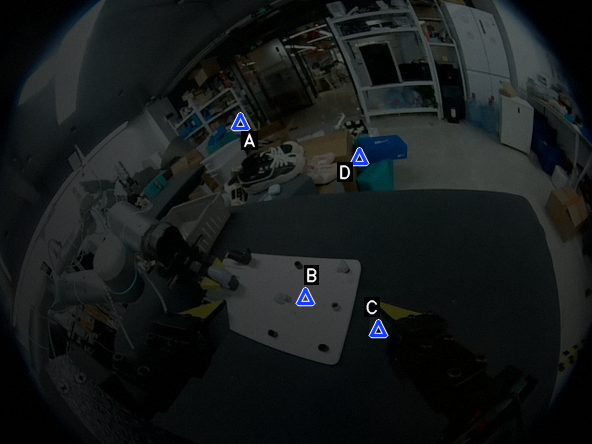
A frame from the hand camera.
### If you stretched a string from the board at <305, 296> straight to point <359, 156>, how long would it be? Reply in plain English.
distance from the board at <305, 296> to point <359, 156> is roughly 1233 mm

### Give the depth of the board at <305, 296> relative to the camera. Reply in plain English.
The board at <305, 296> has a depth from the camera of 283 mm.

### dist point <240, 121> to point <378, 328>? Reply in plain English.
Point <378, 328> lies at a distance from point <240, 121> of about 3924 mm.

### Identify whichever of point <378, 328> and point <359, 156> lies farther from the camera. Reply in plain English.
Comparing point <359, 156> and point <378, 328>, the more distant object is point <359, 156>.

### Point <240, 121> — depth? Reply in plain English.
Relative to the camera, point <240, 121> sits at a depth of 3149 mm.

